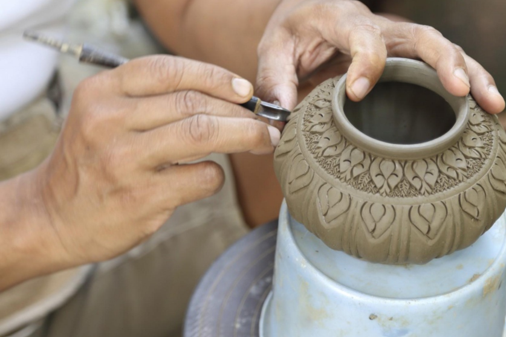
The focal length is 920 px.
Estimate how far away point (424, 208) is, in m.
0.44
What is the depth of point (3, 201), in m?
0.57
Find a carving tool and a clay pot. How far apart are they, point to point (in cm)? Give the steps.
Carving tool: at (119, 60), depth ≈ 54.3 cm
Clay pot: at (394, 167), depth ≈ 44.8 cm
Offset across the image ≈ 16.5 cm
Depth offset = 54.3 − 44.8 = 9.5 cm
Distance = √(offset across the image² + depth offset²) = √(16.5² + 9.5²) = 19.0 cm
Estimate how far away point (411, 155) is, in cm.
44.5
